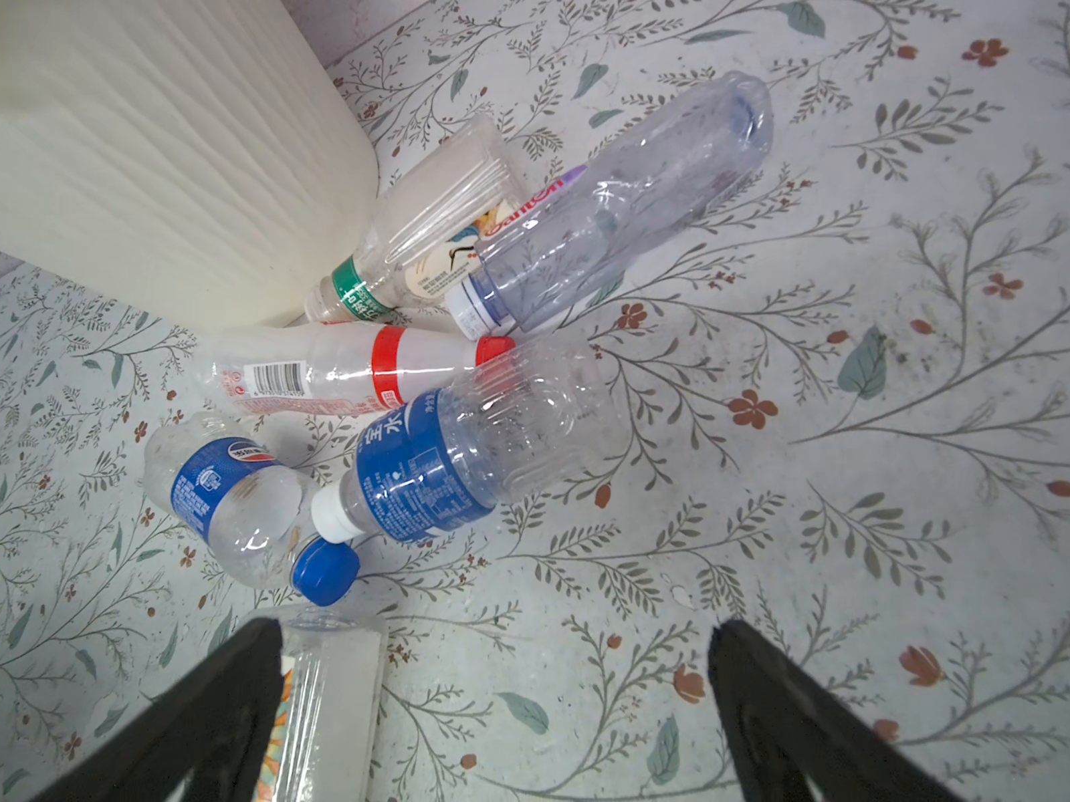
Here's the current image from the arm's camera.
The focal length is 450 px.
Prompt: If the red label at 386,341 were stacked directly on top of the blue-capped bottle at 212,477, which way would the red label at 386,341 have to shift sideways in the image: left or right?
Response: Left

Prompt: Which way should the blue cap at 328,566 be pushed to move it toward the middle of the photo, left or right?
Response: Right

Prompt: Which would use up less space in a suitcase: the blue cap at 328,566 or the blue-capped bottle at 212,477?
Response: The blue cap

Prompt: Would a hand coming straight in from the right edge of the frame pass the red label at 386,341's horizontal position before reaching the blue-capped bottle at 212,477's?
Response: Yes

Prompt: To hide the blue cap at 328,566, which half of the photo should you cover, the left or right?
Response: Left

